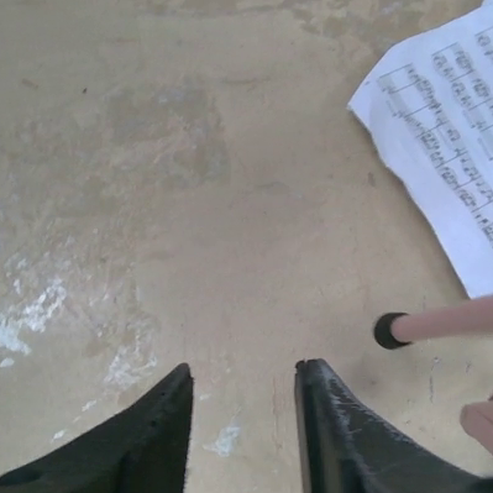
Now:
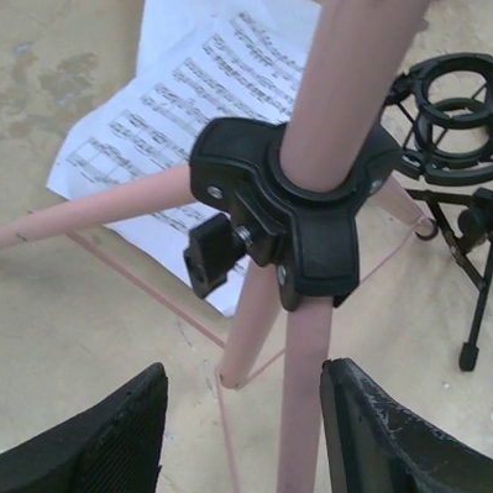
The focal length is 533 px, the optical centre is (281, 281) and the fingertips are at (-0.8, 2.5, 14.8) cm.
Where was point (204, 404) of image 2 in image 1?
[418, 404]
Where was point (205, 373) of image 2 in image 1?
[434, 372]
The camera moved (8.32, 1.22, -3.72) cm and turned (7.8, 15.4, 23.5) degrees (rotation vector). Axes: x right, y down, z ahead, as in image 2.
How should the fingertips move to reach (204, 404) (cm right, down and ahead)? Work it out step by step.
Match in image 1: (418, 404)
Lens distortion: small
Corrected for the turn = (418, 404) rotated by (-7.8, -15.4, -23.5) degrees = (329, 438)
Disparity in x = 329 - 204 = 125 px
Pixels from centre = 329 - 281 = 48 px
Depth = (focal length * move right - pixels from centre * move ahead) / disparity = (533 * 8.32 - 48 * (-3.72)) / 125 = (4434.56 - (-178.56)) / 125 = 4613.12 / 125 = 36.9 cm
Right of the camera = (x - centre x) * depth / focal length = (204 - 281) * 36.9 / 533 = -5.3 cm
Down from the camera = (y - centre y) * depth / focal length = (404 - 281) * 36.9 / 533 = 8.5 cm
Offset = (right, down, depth) - fingertips = (-5.3, 8.5, 36.9) - (-0.8, 2.5, 14.8) = (-4.5, 6.0, 22.1) cm
Is that point where the fingertips would close? no
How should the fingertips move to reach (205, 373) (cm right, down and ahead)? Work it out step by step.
Match in image 1: (434, 372)
Lens distortion: small
Corrected for the turn = (434, 372) rotated by (-7.8, -15.4, -23.5) degrees = (330, 402)
Disparity in x = 330 - 205 = 125 px
Pixels from centre = 330 - 281 = 49 px
Depth = (focal length * move right - pixels from centre * move ahead) / disparity = (533 * 8.32 - 49 * (-3.72)) / 125 = (4434.56 - (-182.28)) / 125 = 4616.84 / 125 = 36.9 cm
Right of the camera = (x - centre x) * depth / focal length = (205 - 281) * 36.9 / 533 = -5.3 cm
Down from the camera = (y - centre y) * depth / focal length = (373 - 281) * 36.9 / 533 = 6.4 cm
Offset = (right, down, depth) - fingertips = (-5.3, 6.4, 36.9) - (-0.8, 2.5, 14.8) = (-4.5, 3.9, 22.1) cm
Is that point where the fingertips would close? no
